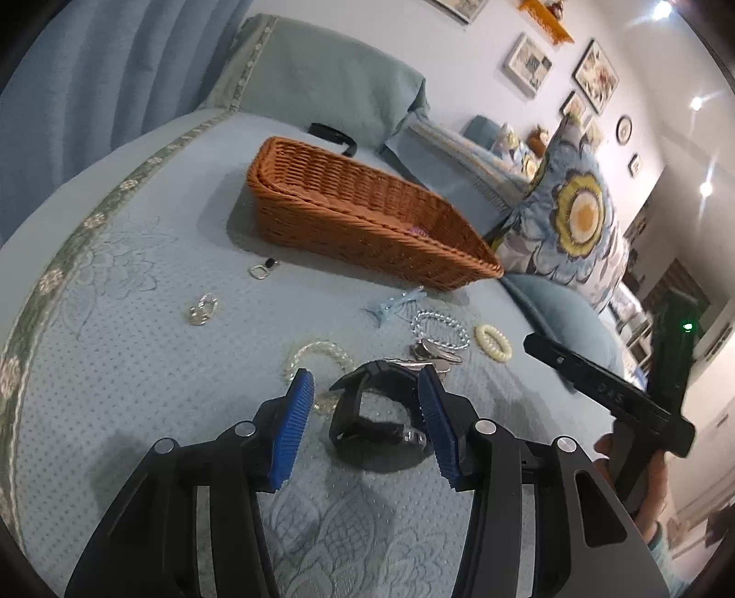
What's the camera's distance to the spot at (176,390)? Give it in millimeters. Approx. 122 millimeters
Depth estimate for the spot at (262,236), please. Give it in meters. Approx. 0.248 meters
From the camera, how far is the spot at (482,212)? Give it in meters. Approx. 0.588 meters
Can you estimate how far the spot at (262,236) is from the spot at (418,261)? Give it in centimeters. Approx. 15.3 centimeters
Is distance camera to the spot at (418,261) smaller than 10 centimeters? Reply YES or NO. NO
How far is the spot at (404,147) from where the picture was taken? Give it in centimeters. Approx. 94.1 centimeters
